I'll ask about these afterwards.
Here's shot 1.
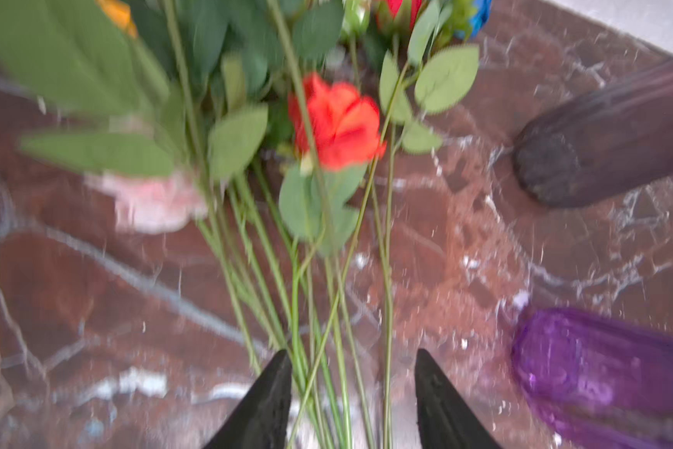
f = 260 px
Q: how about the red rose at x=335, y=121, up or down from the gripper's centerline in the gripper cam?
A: up
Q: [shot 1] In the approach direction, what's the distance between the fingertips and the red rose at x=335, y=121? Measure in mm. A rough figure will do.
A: approx. 126 mm
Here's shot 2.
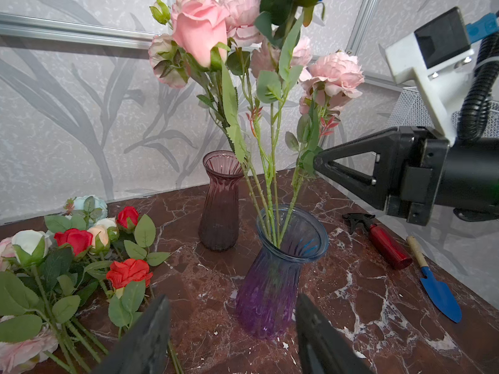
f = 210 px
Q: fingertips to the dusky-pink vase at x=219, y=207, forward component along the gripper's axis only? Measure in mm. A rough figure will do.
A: approx. 328 mm
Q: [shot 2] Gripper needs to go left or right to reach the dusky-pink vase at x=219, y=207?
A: left
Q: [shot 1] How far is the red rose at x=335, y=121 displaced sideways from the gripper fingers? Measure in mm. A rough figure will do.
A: left: 9 mm
